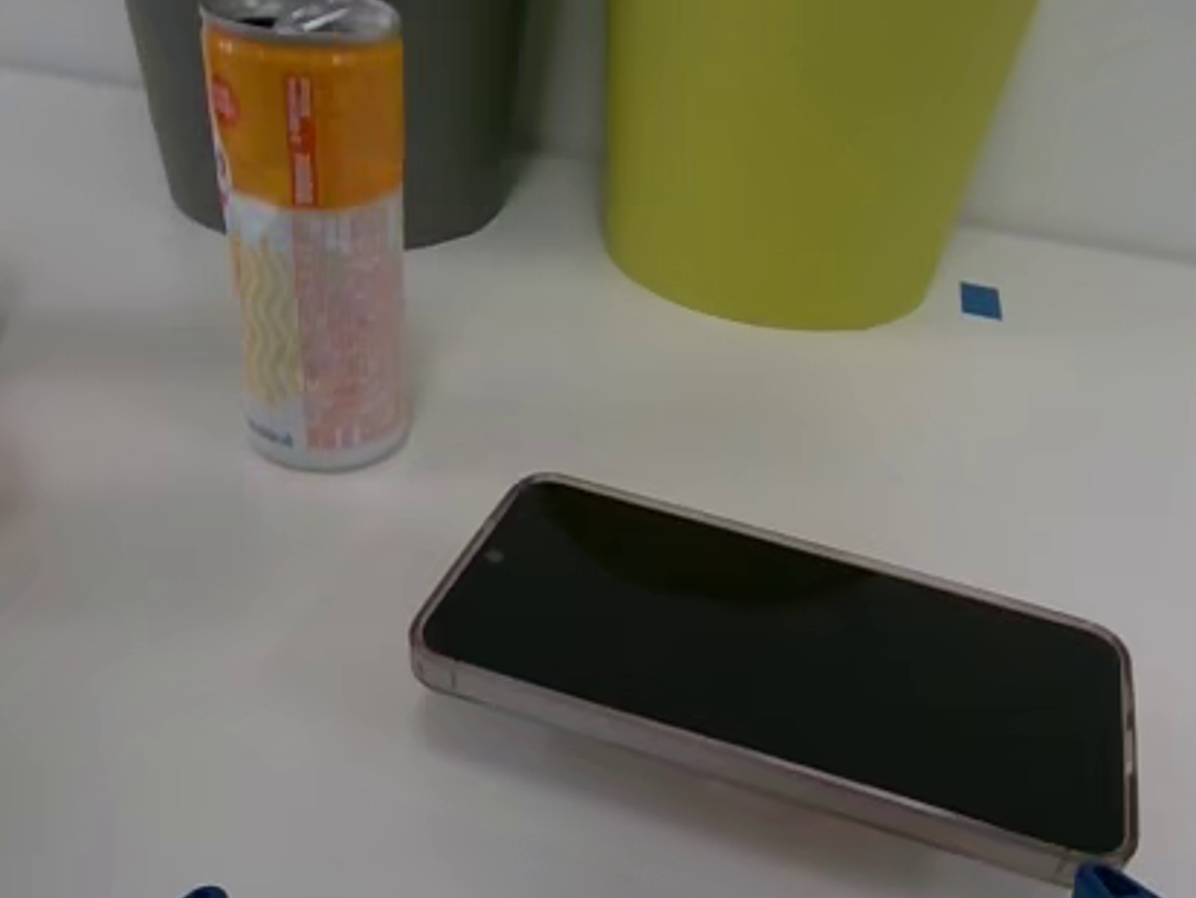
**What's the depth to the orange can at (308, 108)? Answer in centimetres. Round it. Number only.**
29

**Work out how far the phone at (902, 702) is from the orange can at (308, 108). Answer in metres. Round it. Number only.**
0.21

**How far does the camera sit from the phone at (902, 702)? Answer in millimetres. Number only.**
256

